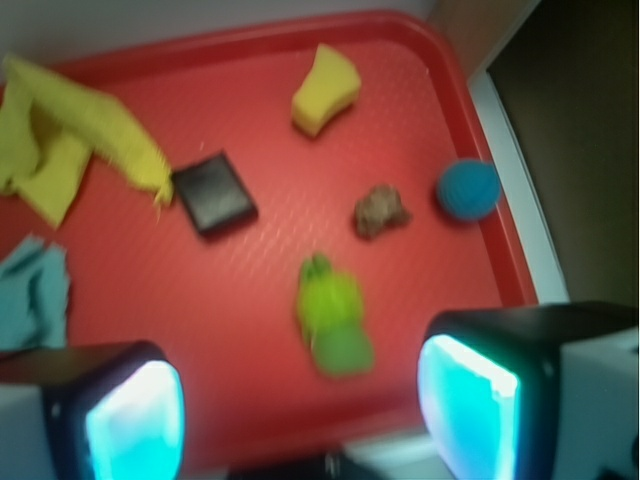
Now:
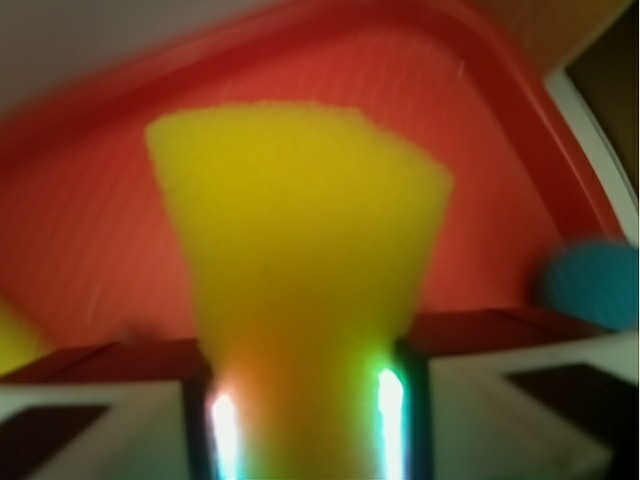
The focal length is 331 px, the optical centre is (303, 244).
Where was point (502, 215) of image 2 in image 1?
[429, 151]
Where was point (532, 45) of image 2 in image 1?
[462, 63]
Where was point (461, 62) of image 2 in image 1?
[427, 69]
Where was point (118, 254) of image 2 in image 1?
[222, 122]
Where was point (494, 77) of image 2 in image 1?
[441, 78]
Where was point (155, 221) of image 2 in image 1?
[245, 111]
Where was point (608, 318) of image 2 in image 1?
[464, 194]
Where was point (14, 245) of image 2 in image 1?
[165, 105]
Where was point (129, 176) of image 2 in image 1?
[237, 86]
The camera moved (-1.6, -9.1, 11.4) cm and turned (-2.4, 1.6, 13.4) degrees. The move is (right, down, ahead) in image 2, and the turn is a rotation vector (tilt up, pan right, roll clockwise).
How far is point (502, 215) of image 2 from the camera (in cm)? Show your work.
In image 1: (429, 151)
Lens distortion: small
With the camera's turn undone = (429, 151) rotated by (2.4, -1.6, -13.4) degrees = (394, 111)
Shift in x = 394 − 502 = -108 px
Pixels from centre = 394 − 303 = 91 px
Depth = (focal length × move right − pixels from centre × move ahead) ÷ shift = (331 × (-1.6) − 91 × 11.4) ÷ (-108) = (-529.6 − 1037.4) ÷ (-108) = -1567 ÷ (-108) = 14.5 cm
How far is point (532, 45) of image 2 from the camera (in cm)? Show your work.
In image 1: (462, 63)
Lens distortion: too large to triangulate
Depth ≈ 12.5 cm
